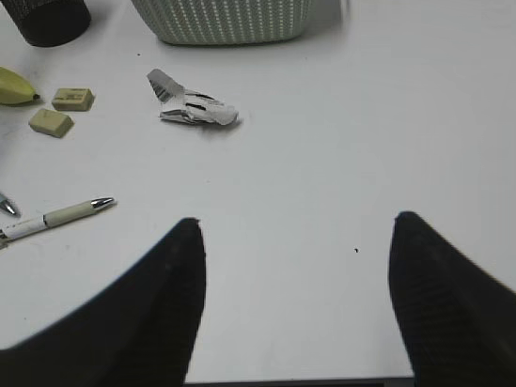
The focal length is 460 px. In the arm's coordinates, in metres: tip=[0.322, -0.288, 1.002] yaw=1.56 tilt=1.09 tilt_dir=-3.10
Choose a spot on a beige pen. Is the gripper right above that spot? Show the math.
Beige pen: at (54, 219)
Going straight down, the gripper lands: below the image
Gap right in the image ≈ -0.216 m
Gap up in the image ≈ 0.140 m
Image right, in the arm's axes = (cos(yaw), sin(yaw)) = (cos(1.56), sin(1.56)) = (0.011, 1.000)
Image up, in the arm's axes = (-sin(yaw), cos(yaw)) = (-1.000, 0.011)
Move = gap right · image right + gap up · image up = -0.216 · (0.011, 1.000) + 0.140 · (-1.000, 0.011) = (-0.142, -0.214) m
New position = tip + move = (0.322, -0.288) + (-0.142, -0.214) = (0.180, -0.502) m
Distance to move = √((-0.142)² + (-0.214)²) = 0.257 m
Lined up (within 0.02 m)? 0.257 ≥ 0.02, so no
